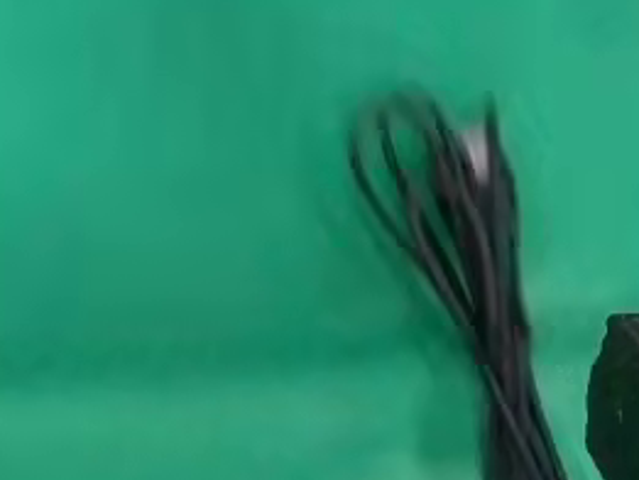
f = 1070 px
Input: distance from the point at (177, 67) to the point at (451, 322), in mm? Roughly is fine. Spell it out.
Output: One hundred nine millimetres
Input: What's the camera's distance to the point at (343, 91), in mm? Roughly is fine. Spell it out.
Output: Three hundred twenty-two millimetres
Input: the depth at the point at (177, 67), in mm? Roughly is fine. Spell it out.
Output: Three hundred ten millimetres
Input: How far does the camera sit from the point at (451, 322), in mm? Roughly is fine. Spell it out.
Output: Three hundred eighteen millimetres
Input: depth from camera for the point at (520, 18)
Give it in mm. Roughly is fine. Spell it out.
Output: Three hundred forty millimetres
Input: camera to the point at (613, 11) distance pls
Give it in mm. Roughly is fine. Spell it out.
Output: Three hundred forty-eight millimetres
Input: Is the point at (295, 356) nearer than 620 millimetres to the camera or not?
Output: Yes
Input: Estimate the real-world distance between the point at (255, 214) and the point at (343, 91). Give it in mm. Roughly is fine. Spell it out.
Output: Forty-six millimetres
